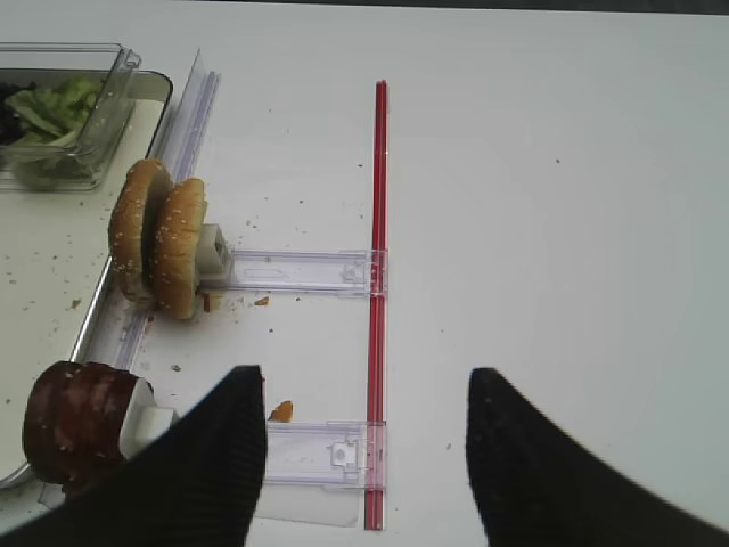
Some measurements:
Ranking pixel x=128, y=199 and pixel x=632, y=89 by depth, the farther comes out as pixel x=632, y=89.
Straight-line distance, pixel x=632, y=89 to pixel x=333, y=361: 39.6 cm.
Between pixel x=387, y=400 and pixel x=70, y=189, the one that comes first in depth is pixel x=387, y=400.
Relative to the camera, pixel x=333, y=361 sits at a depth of 36.2 cm.
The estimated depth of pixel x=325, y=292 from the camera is 39.2 cm.
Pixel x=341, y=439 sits 33.3 cm from the camera.
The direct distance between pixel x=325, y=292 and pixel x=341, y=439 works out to 10.4 cm.
